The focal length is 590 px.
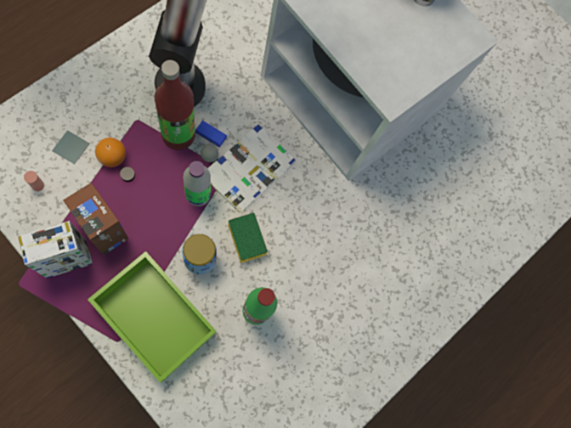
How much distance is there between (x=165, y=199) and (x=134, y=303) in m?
0.235

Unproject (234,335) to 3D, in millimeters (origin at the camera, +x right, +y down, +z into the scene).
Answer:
(-108, 256, 1234)

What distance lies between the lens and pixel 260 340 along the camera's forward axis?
1238 millimetres

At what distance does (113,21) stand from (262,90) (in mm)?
1232

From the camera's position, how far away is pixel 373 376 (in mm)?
1247

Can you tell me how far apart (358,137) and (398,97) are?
0.161 metres

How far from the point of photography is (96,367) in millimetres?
1989

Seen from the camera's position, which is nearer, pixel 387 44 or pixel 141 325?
pixel 387 44

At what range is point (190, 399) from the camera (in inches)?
46.82

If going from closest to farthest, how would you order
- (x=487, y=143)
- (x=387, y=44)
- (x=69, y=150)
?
(x=387, y=44), (x=69, y=150), (x=487, y=143)

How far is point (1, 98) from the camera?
7.213 ft

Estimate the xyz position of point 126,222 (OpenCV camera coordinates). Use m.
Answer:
(-0.343, 0.017, 1.268)

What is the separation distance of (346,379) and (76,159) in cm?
75.2

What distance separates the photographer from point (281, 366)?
4.033ft

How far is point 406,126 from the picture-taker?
125.3 cm

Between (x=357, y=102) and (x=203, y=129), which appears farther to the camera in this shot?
(x=203, y=129)

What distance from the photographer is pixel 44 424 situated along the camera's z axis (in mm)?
1923
